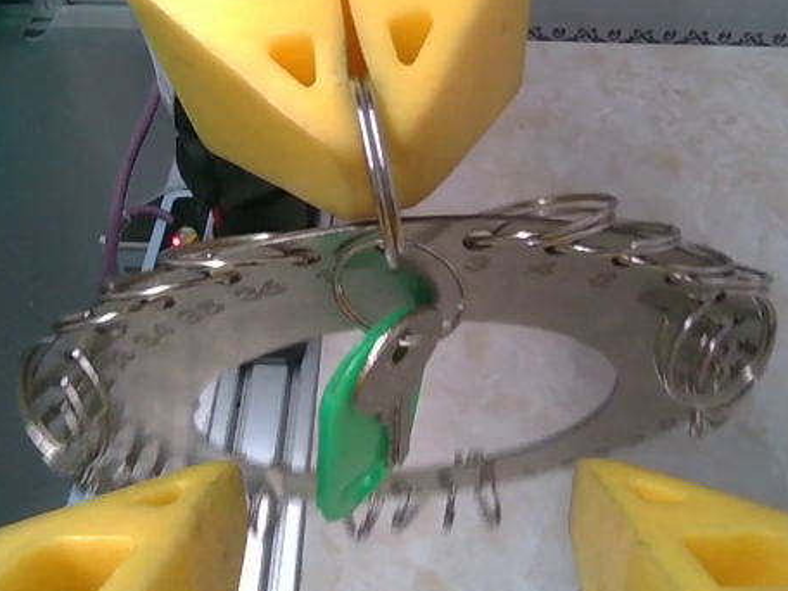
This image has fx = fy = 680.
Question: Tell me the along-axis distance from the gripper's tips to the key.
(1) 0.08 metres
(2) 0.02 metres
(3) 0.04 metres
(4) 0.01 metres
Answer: (4)

